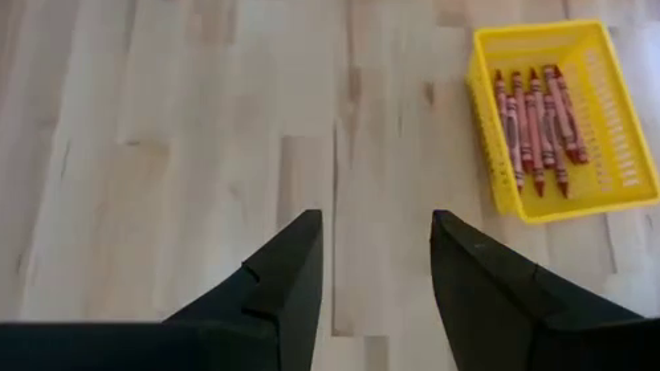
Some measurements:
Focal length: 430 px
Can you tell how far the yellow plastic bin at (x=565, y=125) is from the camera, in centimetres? The depth is 35.8 centimetres.
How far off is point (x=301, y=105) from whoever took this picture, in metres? Roughly 0.360 metres.
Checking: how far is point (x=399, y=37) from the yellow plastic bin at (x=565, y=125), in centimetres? They're about 16.3 centimetres apart.
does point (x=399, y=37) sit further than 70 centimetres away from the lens No.
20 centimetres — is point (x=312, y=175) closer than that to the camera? No.
